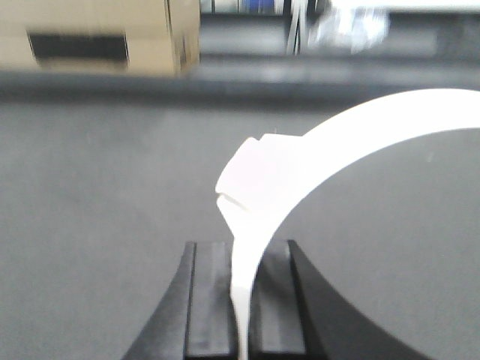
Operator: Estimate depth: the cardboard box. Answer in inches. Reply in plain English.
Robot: 34.5 inches.
